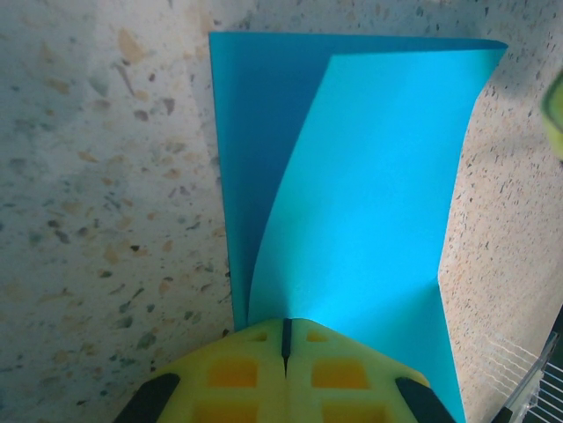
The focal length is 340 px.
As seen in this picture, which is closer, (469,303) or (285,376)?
(285,376)

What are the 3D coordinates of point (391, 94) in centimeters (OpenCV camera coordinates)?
(2.8, -3.0, 8.8)

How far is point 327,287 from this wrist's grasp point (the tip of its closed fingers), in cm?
1.8

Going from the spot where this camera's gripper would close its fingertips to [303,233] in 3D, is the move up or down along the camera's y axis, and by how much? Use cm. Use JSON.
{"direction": "up", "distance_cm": 2.9}

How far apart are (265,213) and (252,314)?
0.026 meters

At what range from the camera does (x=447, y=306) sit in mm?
175

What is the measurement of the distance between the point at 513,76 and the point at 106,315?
0.529ft

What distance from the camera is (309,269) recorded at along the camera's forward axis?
92 mm

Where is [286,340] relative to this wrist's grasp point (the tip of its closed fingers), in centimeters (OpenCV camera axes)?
(0.0, -0.5, -1.7)

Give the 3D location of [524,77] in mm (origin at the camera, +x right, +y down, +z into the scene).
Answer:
(102, -56, 143)

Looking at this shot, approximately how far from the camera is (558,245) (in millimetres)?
317

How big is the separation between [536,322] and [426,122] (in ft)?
1.320

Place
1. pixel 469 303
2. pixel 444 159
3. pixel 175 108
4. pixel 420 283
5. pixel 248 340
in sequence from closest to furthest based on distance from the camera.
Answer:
pixel 175 108 < pixel 248 340 < pixel 444 159 < pixel 420 283 < pixel 469 303

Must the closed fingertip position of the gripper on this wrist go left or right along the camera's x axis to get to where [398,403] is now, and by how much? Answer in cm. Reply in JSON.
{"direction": "right", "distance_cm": 1.8}

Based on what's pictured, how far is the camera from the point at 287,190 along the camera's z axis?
78mm

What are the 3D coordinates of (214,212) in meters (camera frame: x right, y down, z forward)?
(-0.013, 0.000, 0.068)

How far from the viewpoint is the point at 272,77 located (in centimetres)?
6.5

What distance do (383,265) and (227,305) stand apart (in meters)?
0.061

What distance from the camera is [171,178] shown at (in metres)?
0.060

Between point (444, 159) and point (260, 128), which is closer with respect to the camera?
point (260, 128)

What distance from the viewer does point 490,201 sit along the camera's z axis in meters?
0.165

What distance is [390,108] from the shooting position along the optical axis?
0.295ft

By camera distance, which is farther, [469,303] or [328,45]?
[469,303]

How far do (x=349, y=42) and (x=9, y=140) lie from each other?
6.5 cm

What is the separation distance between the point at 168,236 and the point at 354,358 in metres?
0.044

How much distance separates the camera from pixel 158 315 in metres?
0.068

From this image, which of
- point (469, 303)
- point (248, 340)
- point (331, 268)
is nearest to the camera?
point (248, 340)
